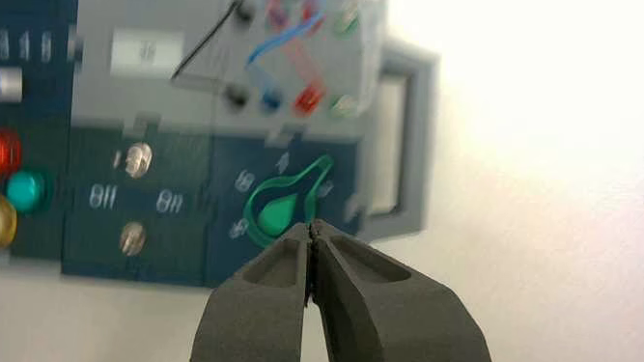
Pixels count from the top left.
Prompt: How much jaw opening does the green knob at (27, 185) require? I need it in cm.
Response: My estimate is 2.5cm.

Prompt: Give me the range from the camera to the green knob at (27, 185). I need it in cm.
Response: Close to 27.8cm.

